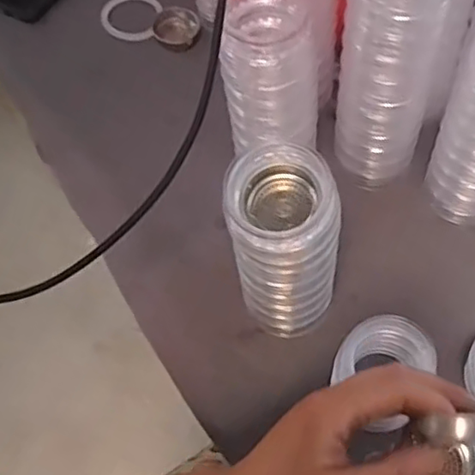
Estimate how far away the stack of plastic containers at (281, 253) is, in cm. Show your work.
Edge pixels: (263, 147), (307, 330)
Physical size ≈ 12.8 cm
Size in the image = √((307 − 263)² + (330 − 147)²) = 188 px
Focal length ≈ 620 px
Depth = focal length × physical size / size in the image = 620 × 12.8 / 188 = 42.2 cm
